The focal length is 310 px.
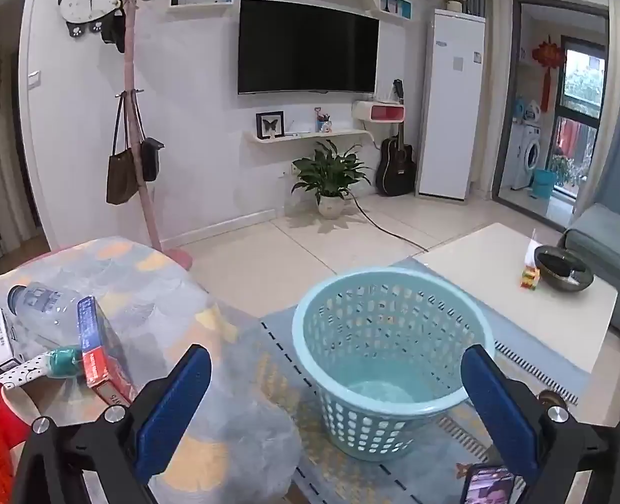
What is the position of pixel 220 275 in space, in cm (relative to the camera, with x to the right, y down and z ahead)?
(-48.3, 12.3, 160.4)

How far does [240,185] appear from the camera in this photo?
1964 mm

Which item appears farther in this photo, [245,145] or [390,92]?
[390,92]

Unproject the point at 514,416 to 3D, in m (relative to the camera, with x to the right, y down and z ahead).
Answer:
(0.053, 0.043, 0.059)

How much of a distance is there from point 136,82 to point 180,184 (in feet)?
2.282

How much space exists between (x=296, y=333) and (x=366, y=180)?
91.21 inches

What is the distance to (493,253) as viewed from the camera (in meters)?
1.010

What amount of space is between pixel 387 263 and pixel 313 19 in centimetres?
164.7

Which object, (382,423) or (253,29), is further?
(253,29)

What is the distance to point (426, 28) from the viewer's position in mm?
2093

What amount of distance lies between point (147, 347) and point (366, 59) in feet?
7.655

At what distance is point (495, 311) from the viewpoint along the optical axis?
0.740m

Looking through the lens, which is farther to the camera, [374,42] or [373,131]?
[373,131]

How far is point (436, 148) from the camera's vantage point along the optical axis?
2.354m

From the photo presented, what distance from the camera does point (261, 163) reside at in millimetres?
1974

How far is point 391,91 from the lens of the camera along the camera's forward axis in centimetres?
224.7

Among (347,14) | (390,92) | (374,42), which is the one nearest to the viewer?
(347,14)

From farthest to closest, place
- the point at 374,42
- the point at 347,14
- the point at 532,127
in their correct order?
1. the point at 532,127
2. the point at 374,42
3. the point at 347,14

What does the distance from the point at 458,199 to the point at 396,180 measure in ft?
2.000

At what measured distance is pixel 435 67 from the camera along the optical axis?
2015mm

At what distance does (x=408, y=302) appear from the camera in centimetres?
44.0

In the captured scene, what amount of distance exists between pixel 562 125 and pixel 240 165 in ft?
12.875

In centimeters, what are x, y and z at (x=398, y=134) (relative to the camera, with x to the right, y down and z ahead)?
(74.2, -102.7, 245.1)
